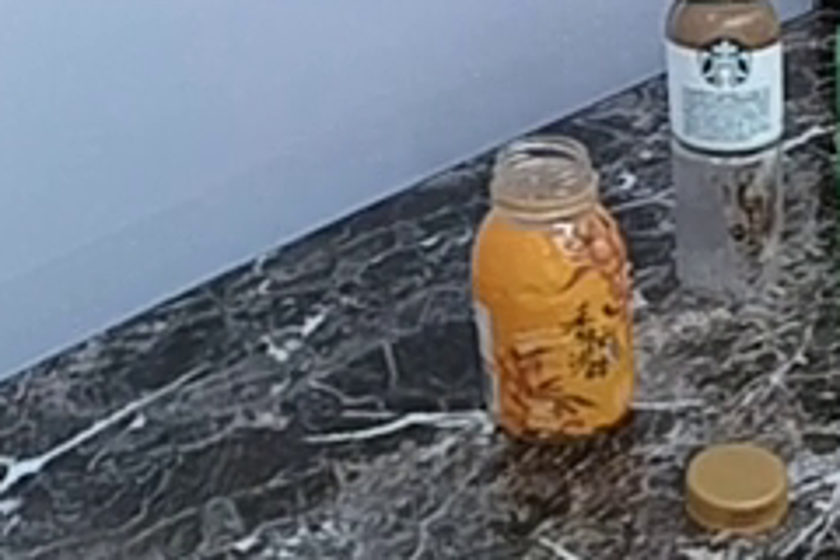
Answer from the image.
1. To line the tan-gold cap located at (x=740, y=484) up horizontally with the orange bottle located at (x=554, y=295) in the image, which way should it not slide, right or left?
Right.
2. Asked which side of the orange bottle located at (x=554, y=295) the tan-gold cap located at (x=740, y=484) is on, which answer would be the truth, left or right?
Right.
